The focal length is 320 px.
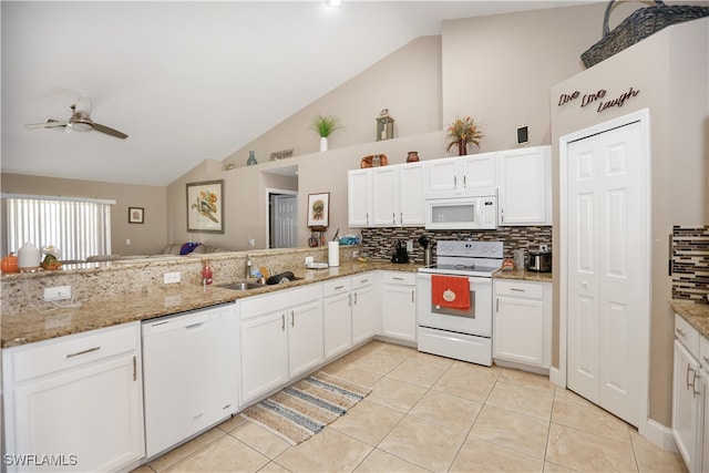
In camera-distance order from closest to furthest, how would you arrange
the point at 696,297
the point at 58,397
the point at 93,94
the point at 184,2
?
the point at 58,397, the point at 696,297, the point at 184,2, the point at 93,94

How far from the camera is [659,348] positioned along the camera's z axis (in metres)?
1.98

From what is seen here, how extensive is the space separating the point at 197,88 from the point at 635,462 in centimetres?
604

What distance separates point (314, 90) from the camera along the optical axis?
207 inches

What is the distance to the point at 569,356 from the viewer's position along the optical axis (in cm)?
263

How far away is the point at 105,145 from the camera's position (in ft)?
18.7

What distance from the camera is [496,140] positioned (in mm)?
3699

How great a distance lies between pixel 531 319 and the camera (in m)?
2.91

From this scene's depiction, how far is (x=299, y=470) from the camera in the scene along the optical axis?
182 centimetres

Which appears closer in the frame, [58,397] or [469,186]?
[58,397]

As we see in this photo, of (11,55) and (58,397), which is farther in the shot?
(11,55)

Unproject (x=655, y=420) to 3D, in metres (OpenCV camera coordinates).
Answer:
(1.90, 1.16, 2.00)

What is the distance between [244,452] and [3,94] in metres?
5.07

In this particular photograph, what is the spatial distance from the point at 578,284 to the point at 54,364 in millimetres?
3360

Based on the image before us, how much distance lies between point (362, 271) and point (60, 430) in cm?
258

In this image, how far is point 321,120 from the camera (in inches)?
204

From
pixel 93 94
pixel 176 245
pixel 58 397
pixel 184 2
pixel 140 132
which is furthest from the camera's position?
pixel 176 245

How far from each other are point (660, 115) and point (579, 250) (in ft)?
3.38

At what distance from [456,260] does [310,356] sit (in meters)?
2.04

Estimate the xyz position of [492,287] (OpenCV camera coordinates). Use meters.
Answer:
(1.35, 0.50, 3.10)

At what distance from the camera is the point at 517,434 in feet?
6.91

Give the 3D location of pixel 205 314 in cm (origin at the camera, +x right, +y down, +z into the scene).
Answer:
(-96, 50, 204)

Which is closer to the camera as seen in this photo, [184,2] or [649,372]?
[649,372]
